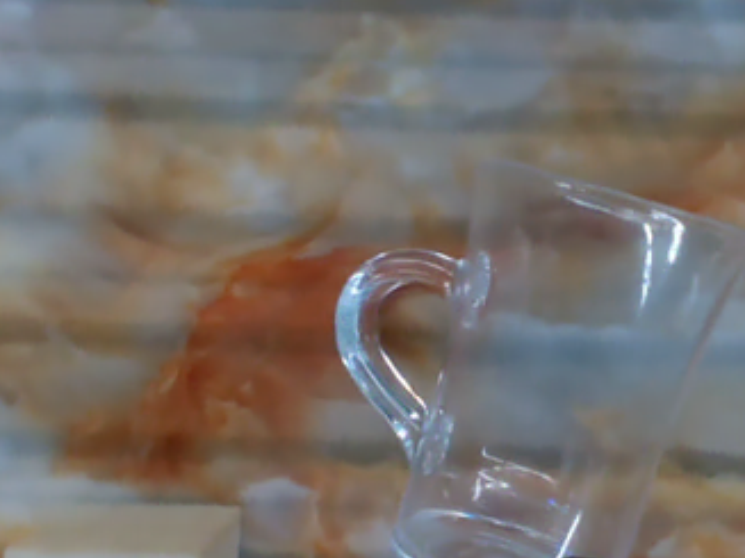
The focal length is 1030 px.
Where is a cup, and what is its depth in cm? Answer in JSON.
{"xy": [588, 285], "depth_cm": 36.4}
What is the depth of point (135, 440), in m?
0.371
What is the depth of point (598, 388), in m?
0.365
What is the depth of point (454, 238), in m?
0.366
